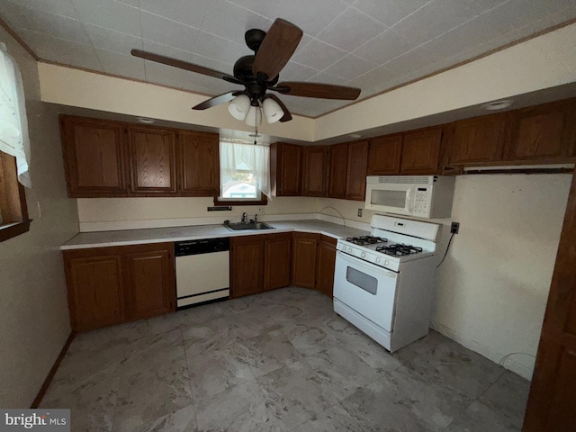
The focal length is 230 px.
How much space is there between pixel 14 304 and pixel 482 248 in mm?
3575

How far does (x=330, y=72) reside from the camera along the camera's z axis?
6.48ft

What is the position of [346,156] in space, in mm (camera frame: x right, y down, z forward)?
(819, -831, 3195)

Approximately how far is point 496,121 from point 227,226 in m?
3.01

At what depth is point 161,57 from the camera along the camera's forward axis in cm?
116

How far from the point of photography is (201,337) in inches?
90.0

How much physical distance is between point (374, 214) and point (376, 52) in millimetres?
1795

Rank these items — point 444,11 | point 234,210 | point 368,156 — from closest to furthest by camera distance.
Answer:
point 444,11, point 368,156, point 234,210

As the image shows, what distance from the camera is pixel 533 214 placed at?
186 centimetres

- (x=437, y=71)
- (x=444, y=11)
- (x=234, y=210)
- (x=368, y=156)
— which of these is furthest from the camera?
(x=234, y=210)

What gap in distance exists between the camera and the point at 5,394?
1260mm

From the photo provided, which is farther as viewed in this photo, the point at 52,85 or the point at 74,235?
the point at 74,235

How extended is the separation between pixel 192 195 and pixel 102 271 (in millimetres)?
1193

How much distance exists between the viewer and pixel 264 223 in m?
3.50

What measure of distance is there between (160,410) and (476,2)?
305 cm

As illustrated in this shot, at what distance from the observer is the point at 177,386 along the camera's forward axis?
1.74 meters

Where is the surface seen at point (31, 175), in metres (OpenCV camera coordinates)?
(-1.85, -0.29, 1.67)

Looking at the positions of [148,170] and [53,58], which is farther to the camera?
[148,170]

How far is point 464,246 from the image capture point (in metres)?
2.28

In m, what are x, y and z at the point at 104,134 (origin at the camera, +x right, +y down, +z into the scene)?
(-1.90, -0.85, 2.39)

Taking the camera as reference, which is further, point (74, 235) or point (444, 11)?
point (74, 235)

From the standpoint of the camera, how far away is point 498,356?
2078 mm

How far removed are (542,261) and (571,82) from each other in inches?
51.6
